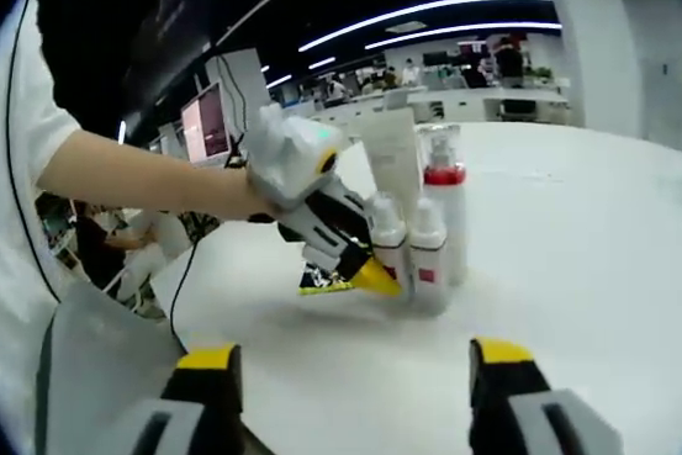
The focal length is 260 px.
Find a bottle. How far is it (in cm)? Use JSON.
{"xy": [427, 231], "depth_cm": 20.2}
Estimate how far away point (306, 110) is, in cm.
343.0
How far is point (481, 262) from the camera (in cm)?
28.5
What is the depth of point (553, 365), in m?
0.147
